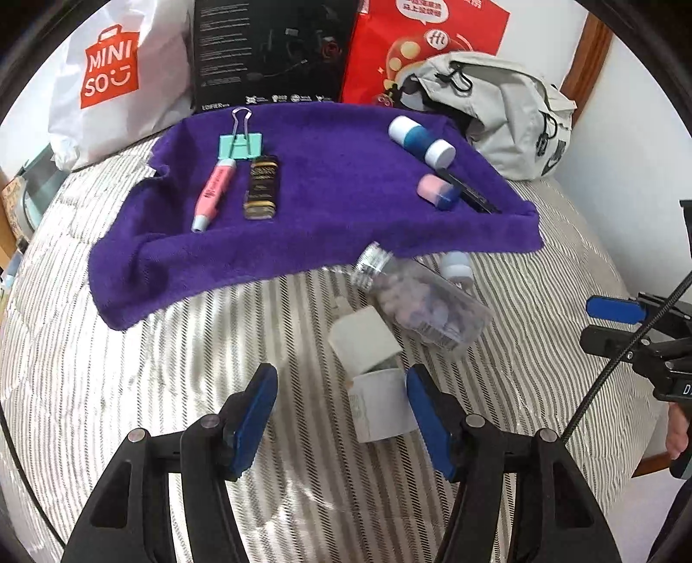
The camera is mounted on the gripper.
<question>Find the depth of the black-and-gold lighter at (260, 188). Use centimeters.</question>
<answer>18.3cm</answer>
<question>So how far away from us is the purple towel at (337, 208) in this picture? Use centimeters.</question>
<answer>19.7cm</answer>
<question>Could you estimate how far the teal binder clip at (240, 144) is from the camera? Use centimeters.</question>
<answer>20.8cm</answer>
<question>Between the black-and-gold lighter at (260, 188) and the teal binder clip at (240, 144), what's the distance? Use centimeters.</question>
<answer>7.5cm</answer>
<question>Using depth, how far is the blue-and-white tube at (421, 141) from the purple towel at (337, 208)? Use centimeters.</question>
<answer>14.0cm</answer>
